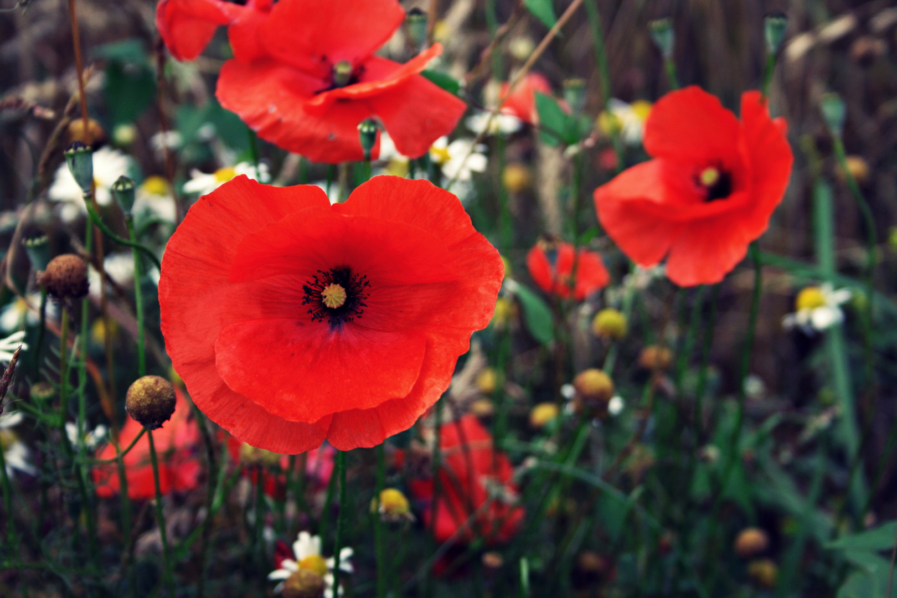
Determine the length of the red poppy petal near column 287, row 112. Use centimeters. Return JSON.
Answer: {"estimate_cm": 3.9}
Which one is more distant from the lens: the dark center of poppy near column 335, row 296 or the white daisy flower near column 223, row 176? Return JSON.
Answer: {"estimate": "white daisy flower"}
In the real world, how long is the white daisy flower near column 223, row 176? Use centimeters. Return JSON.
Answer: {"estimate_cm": 2.5}
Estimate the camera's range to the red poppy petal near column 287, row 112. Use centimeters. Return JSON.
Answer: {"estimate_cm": 22.7}
